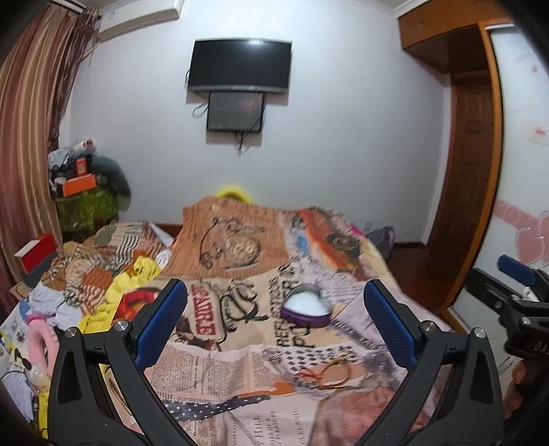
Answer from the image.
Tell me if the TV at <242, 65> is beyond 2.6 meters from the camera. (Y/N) N
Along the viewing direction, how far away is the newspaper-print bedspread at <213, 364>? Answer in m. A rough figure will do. 0.26 meters
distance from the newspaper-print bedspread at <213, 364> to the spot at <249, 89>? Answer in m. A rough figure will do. 1.49 meters
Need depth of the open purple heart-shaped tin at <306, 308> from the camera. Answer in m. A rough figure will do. 0.38 meters
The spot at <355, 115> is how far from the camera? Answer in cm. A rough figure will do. 144 centimeters
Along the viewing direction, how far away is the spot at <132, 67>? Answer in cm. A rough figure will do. 107 centimeters
